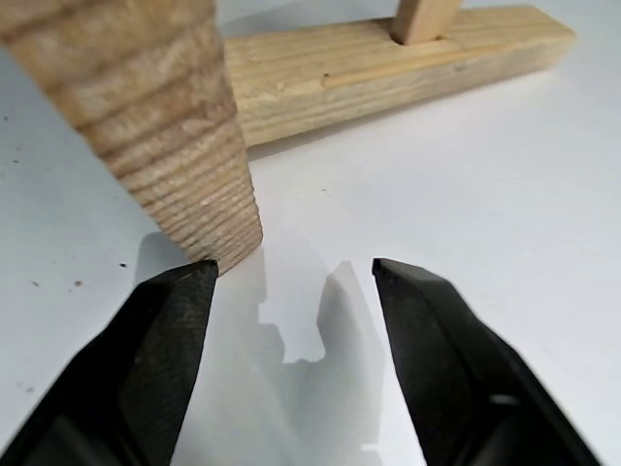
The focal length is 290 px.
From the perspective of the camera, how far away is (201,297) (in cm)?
8.6

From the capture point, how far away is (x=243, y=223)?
10.1 centimetres

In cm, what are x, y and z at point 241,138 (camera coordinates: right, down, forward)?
(-1.7, -2.9, 7.6)

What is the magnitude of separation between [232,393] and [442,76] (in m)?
0.181

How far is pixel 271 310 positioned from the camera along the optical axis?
11.5cm

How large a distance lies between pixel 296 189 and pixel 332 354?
0.253 ft

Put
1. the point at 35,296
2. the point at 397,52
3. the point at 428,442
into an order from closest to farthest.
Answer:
the point at 428,442
the point at 35,296
the point at 397,52

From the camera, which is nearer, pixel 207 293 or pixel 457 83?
pixel 207 293

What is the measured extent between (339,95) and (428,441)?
132 millimetres

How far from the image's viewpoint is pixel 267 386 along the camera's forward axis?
10.3cm

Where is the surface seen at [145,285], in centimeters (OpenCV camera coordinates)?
(-3.9, 0.9, 7.2)

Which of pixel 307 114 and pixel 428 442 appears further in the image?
pixel 307 114

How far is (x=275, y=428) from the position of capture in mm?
98

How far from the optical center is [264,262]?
124 millimetres

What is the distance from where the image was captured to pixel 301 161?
0.151 m

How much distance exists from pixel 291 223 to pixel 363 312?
0.050 m

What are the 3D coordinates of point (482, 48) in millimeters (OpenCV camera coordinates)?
(95, -109, 159)

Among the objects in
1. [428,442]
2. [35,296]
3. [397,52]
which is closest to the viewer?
[428,442]

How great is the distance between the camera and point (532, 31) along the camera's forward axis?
0.578 feet

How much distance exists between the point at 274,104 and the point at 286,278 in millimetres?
72

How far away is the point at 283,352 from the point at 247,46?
13.3cm

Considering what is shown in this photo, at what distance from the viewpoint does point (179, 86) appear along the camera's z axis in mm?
59

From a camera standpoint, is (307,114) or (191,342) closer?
(191,342)
